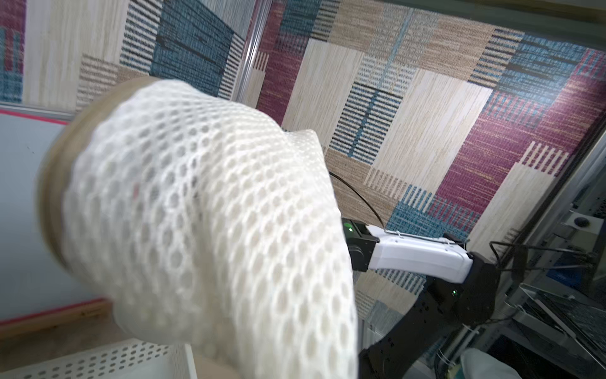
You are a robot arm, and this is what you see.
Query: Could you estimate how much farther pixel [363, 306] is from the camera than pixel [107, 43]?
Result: Roughly 33.3 cm.
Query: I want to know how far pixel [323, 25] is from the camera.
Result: Roughly 70.5 cm.
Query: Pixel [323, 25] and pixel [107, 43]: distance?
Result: Roughly 59.8 cm.
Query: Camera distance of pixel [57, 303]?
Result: Roughly 39.8 cm.
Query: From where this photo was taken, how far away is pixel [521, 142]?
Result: Roughly 56.7 cm.
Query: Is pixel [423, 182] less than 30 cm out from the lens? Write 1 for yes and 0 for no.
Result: 0
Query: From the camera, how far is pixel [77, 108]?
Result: Roughly 44.0 cm.
